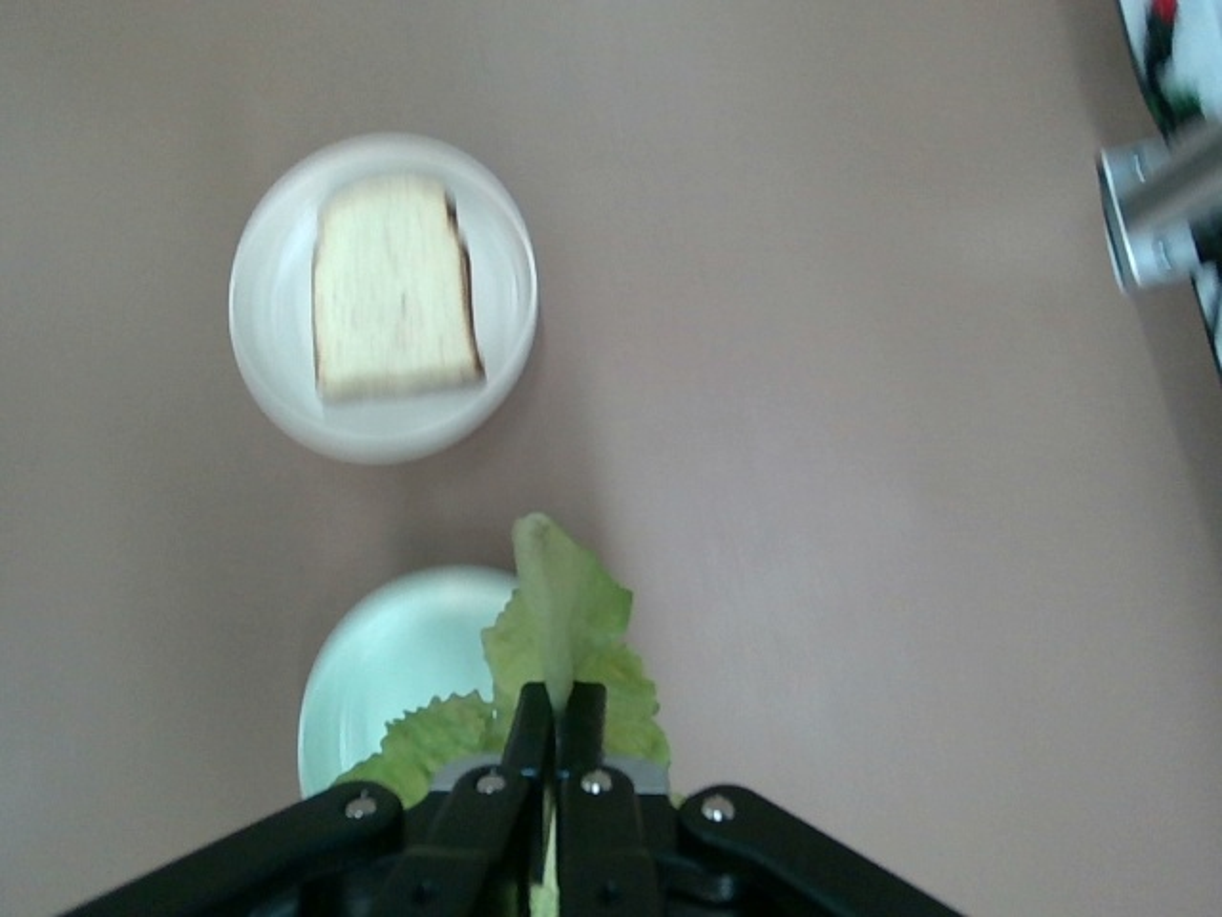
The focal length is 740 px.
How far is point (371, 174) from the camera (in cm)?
47.7
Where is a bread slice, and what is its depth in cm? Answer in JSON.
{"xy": [392, 266], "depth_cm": 47.8}
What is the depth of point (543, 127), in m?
0.49
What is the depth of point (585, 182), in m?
0.49
